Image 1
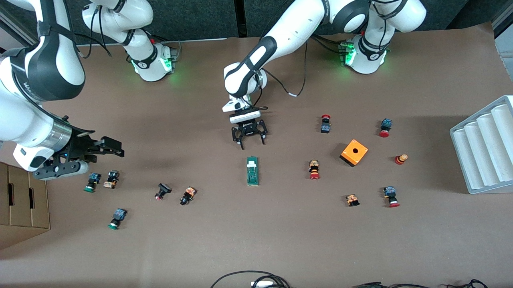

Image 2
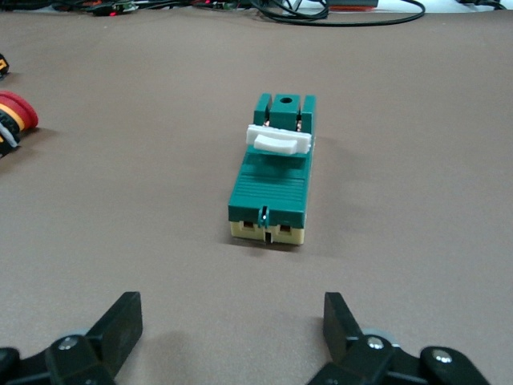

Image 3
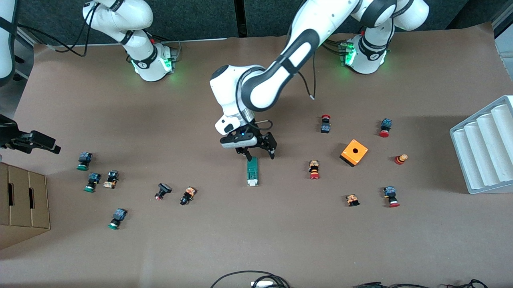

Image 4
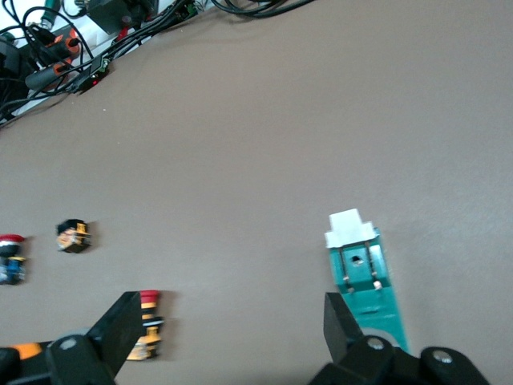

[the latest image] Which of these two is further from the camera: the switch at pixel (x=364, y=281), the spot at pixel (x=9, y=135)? the spot at pixel (x=9, y=135)
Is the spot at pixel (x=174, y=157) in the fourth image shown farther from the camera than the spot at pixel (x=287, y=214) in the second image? yes
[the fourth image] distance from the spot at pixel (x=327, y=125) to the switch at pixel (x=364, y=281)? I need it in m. around 0.18 meters
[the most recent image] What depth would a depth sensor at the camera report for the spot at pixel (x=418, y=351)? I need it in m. around 0.25 meters
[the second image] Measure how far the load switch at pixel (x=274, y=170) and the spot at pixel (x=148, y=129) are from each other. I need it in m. around 0.16 meters
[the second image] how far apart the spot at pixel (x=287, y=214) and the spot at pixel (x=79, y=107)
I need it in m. around 0.28 meters
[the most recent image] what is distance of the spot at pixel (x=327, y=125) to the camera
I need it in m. around 0.34 meters
